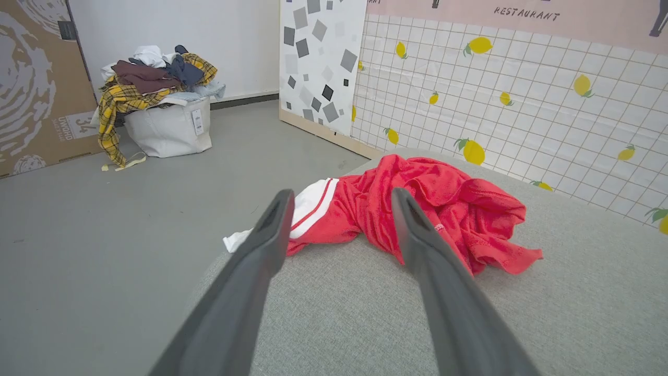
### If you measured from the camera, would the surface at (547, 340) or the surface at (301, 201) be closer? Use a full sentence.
In the depth comparison of the surface at (547, 340) and the surface at (301, 201), the closer one is the surface at (547, 340).

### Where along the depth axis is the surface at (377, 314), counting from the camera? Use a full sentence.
The distance between the lens and the surface at (377, 314) is 22.6 cm.

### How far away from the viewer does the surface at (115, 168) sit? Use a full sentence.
Seen from the camera, the surface at (115, 168) lies at a depth of 111.6 cm.

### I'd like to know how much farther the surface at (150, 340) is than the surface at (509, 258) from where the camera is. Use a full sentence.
Subtracting the depth of the surface at (509, 258) from that of the surface at (150, 340) gives 30.4 cm.

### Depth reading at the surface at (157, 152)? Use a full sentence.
The surface at (157, 152) is at a depth of 117.8 cm.

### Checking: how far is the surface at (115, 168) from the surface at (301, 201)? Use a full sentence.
In the real scene, the surface at (115, 168) and the surface at (301, 201) are separated by 123.2 cm, point to point.

